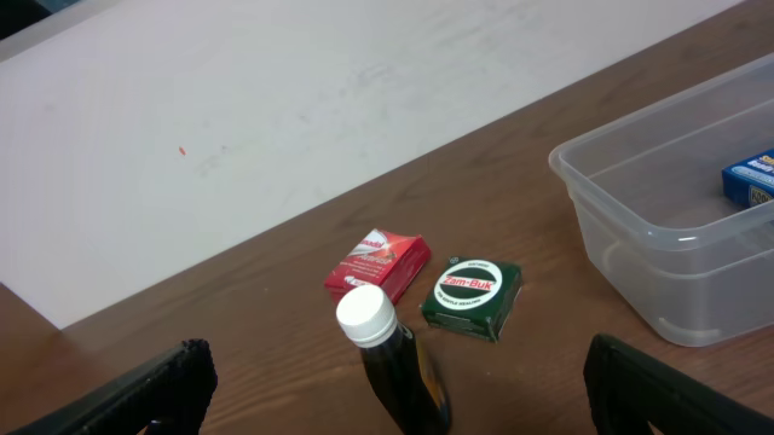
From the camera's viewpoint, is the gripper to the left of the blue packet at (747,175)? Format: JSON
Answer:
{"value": true}
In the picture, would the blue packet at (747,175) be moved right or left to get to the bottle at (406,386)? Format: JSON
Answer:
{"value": "left"}
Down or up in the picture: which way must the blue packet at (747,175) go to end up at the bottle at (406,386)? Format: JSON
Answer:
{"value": "down"}
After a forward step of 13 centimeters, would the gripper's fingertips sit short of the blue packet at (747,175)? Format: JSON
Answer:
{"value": true}
